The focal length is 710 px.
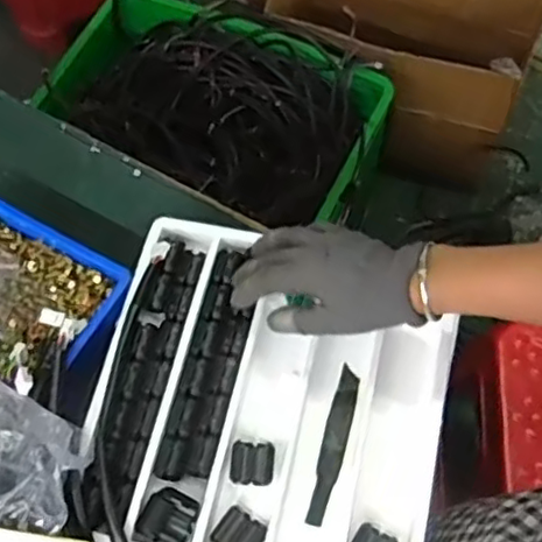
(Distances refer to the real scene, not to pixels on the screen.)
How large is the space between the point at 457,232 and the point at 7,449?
125.5 centimetres

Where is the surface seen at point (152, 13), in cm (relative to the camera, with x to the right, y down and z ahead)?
(-23.0, -49.9, 140.9)

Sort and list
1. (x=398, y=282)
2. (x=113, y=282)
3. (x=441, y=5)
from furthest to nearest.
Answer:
(x=441, y=5), (x=113, y=282), (x=398, y=282)

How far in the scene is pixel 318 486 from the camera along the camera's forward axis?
0.578m

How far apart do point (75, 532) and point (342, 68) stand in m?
0.985

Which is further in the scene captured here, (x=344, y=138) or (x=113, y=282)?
(x=344, y=138)

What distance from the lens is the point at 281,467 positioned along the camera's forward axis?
1.928 feet

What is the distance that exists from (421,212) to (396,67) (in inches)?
14.75

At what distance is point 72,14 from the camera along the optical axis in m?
1.776

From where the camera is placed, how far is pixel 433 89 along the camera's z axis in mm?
1407

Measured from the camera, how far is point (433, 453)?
1.887ft

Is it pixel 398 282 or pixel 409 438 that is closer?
pixel 398 282

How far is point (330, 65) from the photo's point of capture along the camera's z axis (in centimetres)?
129.9

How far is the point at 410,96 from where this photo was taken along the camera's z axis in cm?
142.9

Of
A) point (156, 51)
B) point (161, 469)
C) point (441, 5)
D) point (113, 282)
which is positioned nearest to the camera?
point (161, 469)

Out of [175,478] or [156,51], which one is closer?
[175,478]

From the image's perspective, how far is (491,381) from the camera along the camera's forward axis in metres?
0.974

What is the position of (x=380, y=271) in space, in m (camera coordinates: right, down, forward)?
(0.083, 0.000, 0.532)

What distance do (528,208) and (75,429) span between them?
1307 mm

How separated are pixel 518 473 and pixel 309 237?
0.526 metres

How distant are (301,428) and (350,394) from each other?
0.172 ft

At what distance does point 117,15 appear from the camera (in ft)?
4.619

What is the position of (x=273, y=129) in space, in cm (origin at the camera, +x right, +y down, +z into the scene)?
(0.5, -26.1, 132.5)
